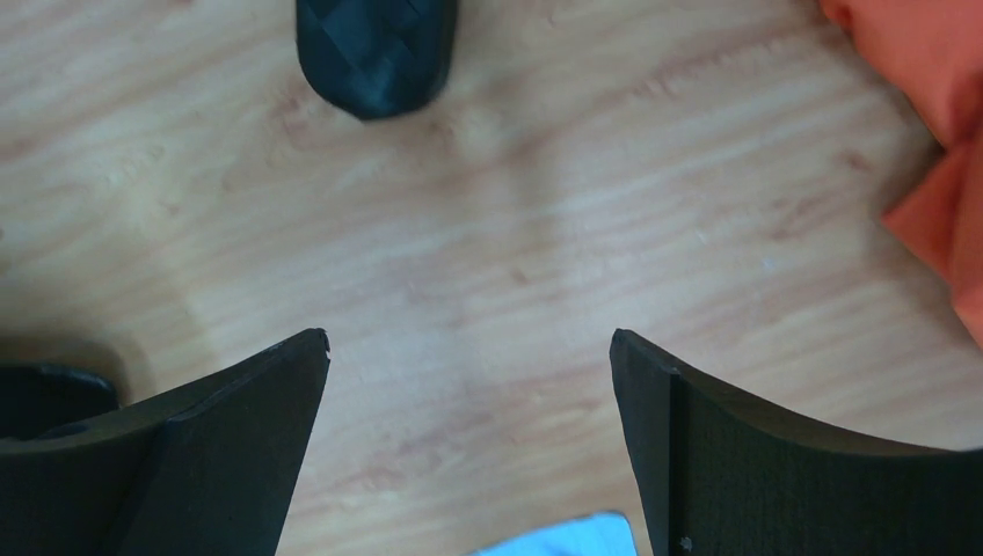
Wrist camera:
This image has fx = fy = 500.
**I'm aiming for the black case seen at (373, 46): left or right from here?**
left

**What advance is still needed to bring the fingertips level with the black case, in cm? Leave out the unit.**
9.9

